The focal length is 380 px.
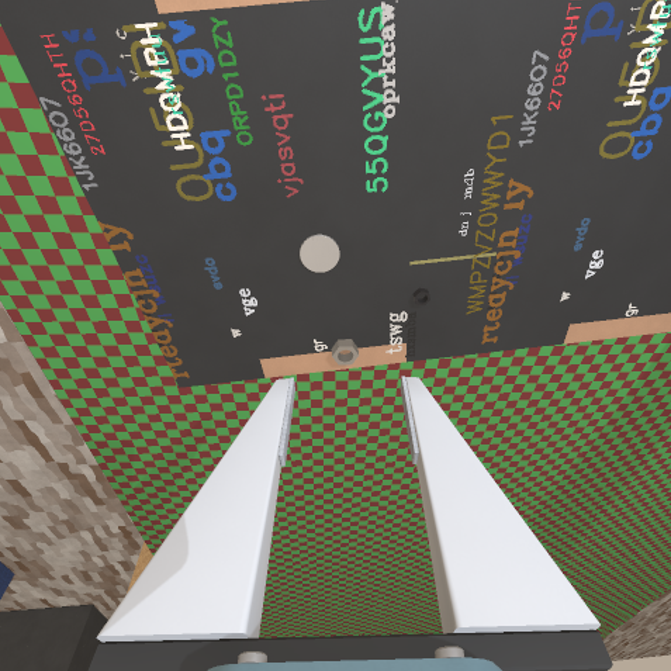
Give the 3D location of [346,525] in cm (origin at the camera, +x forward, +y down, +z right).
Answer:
(41.7, 20.8, 1.3)

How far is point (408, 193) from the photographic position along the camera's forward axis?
0.678 ft

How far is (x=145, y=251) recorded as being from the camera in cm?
22.0

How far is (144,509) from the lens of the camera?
0.374 metres

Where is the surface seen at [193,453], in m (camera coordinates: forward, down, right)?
(0.328, 0.100, -0.119)

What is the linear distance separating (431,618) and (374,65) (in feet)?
2.444

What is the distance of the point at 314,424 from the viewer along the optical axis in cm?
31.5

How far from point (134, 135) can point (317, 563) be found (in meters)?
0.472

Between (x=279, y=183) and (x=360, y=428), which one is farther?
(x=360, y=428)

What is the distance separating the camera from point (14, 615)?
75.61 inches

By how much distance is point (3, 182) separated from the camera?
0.196 meters

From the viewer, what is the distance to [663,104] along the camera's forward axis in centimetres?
18.6

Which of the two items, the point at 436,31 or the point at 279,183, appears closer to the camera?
the point at 436,31

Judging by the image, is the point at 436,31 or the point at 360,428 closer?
the point at 436,31

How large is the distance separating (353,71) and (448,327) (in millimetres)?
159

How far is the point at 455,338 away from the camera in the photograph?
0.268 m

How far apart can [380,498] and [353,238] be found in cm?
28.1

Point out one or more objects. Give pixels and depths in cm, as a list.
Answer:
- coin (320, 253): 22.3 cm
- nut (424, 300): 24.5 cm
